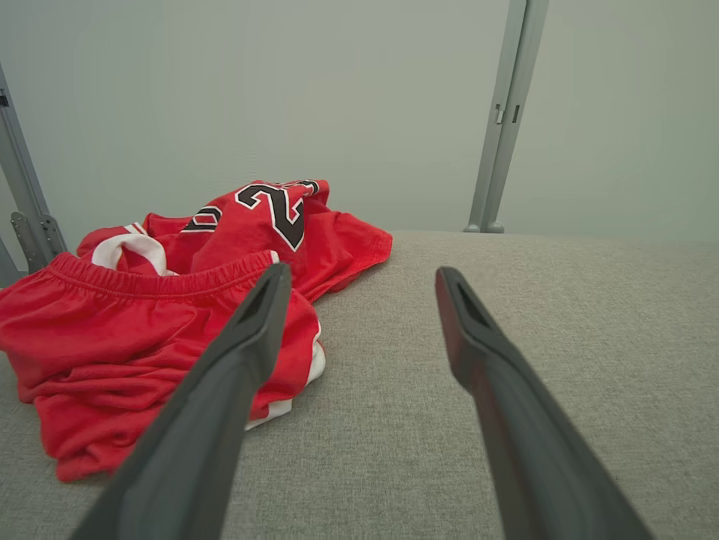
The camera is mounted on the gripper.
[request] How much distance separates the camera from the jersey at (135, 337)?
[A] 14.0cm
[B] 19.9cm
[C] 28.1cm
[reply] B
[request] Which is the closer of the two, pixel (395, 301) or pixel (470, 122)?
[A] pixel (470, 122)
[B] pixel (395, 301)
[reply] B
[request] Depth comparison between pixel (684, 401) and pixel (515, 517): which is farther?
[A] pixel (684, 401)
[B] pixel (515, 517)
[reply] A
